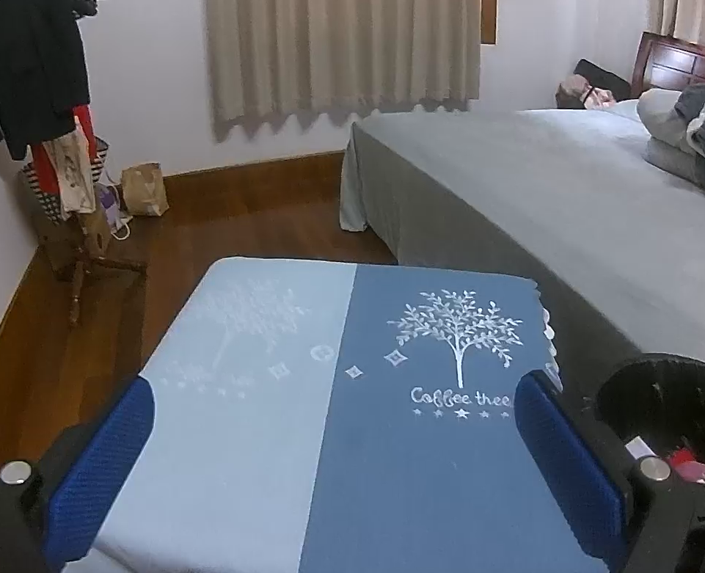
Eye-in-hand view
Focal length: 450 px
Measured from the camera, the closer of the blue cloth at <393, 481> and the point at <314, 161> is the blue cloth at <393, 481>.
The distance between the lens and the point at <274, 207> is 2.3 m.
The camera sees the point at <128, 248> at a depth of 1.9 m.
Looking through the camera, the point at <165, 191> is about 2.3 m away.
